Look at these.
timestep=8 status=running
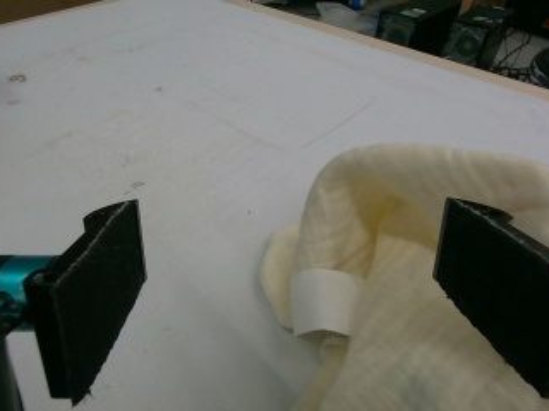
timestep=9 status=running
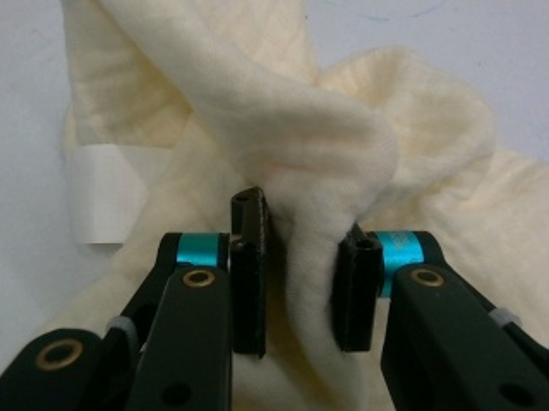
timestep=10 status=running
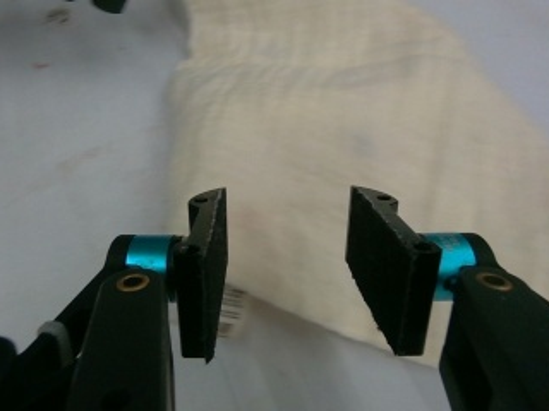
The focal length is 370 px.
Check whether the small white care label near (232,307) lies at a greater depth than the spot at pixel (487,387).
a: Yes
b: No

a

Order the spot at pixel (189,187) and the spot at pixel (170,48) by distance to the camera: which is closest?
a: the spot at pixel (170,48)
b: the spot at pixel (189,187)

b

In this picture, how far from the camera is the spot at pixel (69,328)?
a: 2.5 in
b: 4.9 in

a

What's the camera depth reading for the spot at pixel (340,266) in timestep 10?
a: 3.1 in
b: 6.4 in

b

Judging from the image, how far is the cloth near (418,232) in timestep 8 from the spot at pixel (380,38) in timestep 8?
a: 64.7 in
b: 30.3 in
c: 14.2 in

a

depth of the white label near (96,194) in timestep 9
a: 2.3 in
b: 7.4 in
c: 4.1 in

c

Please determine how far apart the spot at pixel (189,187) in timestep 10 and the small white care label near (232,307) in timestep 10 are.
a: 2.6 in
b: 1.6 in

a

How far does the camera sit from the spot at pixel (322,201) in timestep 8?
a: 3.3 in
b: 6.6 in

b

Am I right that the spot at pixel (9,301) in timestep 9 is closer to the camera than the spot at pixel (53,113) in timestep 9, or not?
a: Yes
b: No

a

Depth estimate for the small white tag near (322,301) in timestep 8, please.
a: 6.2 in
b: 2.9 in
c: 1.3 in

a

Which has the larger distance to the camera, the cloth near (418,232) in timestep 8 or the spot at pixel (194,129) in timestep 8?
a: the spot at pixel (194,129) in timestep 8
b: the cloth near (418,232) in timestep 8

a

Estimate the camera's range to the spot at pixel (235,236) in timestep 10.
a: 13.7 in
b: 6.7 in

b

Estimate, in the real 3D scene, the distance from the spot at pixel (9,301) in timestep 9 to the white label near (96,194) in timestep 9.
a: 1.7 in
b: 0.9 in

a

